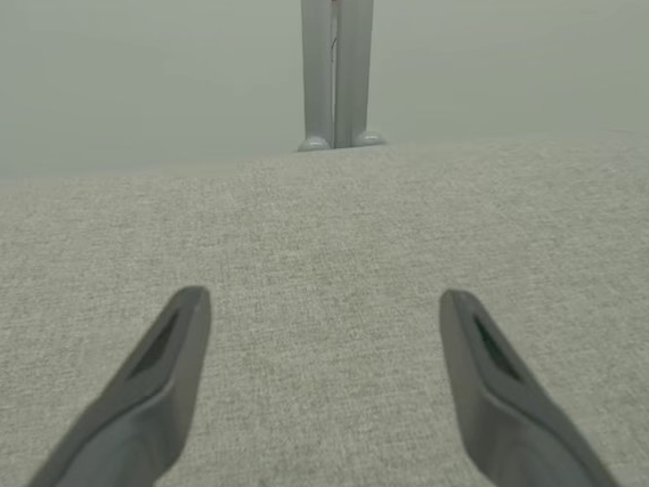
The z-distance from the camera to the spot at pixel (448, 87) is 0.659 m.
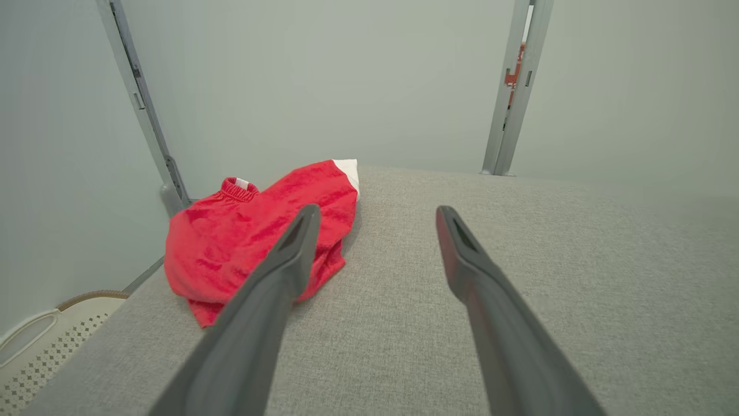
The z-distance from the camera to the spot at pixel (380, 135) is 0.781 m.
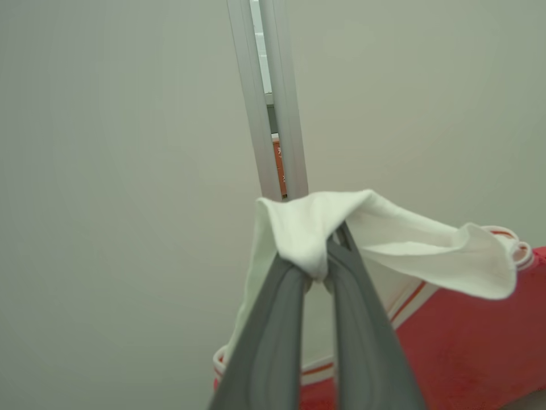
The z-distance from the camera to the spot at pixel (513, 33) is 0.473 m.
